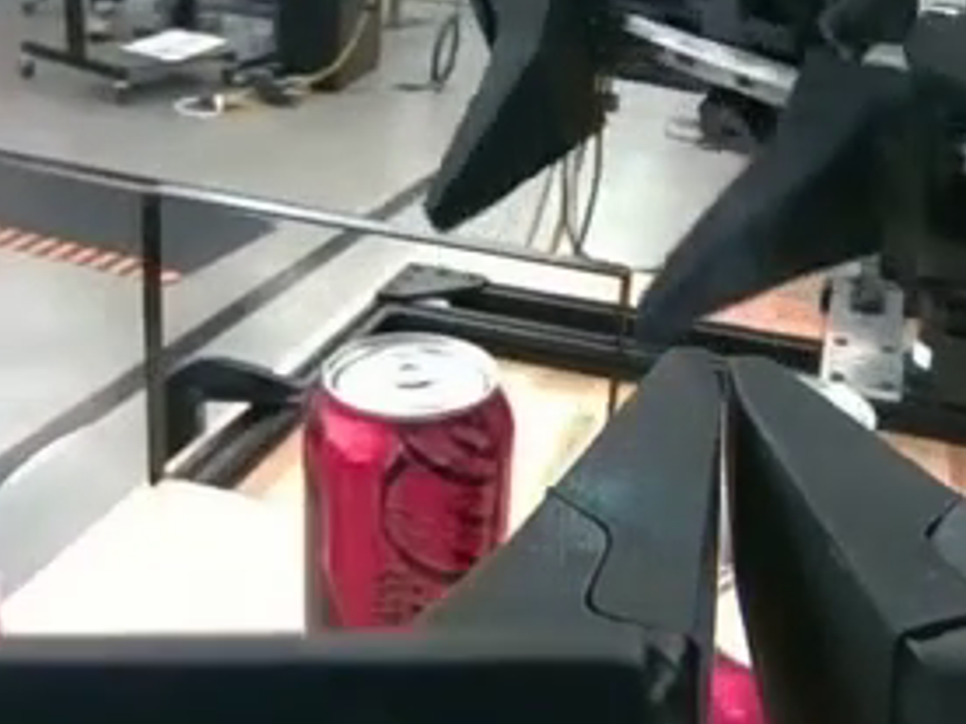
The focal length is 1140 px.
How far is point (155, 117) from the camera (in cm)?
390.7
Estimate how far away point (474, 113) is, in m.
0.30
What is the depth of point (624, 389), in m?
0.71
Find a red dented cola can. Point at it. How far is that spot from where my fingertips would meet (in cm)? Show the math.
Where the fingertips would meet: at (724, 400), depth ~ 11.0 cm
Red dented cola can: at (411, 421), depth ~ 34.2 cm
Ahead = object depth - fingertip depth = 34.2 - 11.0 = 23.2 cm
Right of the fingertips ~ -7.3 cm
Down from the fingertips ~ 4.7 cm
Total distance = sqrt(ahead**2 + right**2 + down**2) = sqrt(23.2**2 + (-7.3)**2 + 4.7**2) = 24.8 cm
